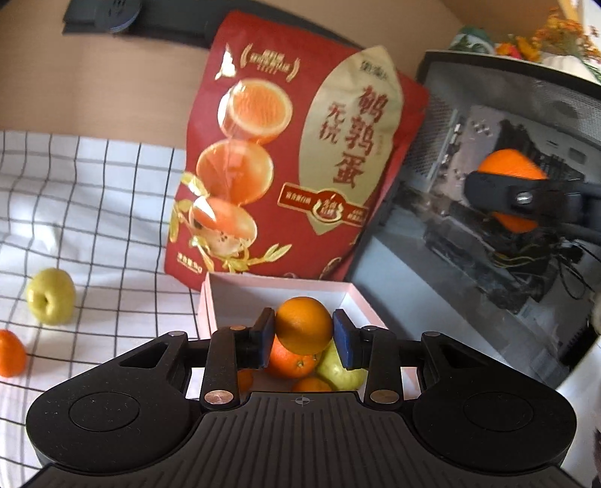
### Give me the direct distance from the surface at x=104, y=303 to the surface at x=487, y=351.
They're about 42.7 centimetres apart.

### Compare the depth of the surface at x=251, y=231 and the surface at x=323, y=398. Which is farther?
It would be the surface at x=251, y=231.

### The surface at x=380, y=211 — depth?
Around 43.3 centimetres.

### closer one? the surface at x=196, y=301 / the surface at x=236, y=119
The surface at x=236, y=119 is closer to the camera.

